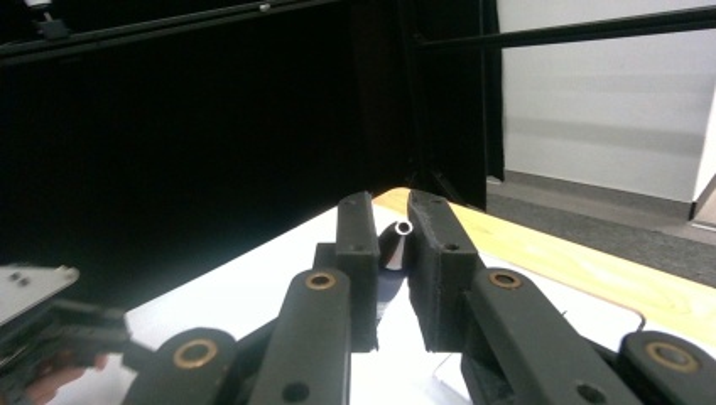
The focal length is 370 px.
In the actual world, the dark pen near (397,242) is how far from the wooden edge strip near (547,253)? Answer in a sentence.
Between the dark pen near (397,242) and the wooden edge strip near (547,253), the distance is 0.418 m.

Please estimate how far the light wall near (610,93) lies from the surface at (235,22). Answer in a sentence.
The distance of the light wall near (610,93) from the surface at (235,22) is about 1.337 m.

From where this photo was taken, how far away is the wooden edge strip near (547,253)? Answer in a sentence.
In this image, the depth of the wooden edge strip near (547,253) is roughly 0.444 m.

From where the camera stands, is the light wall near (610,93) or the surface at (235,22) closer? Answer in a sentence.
Between the light wall near (610,93) and the surface at (235,22), the lens is nearest to the surface at (235,22).

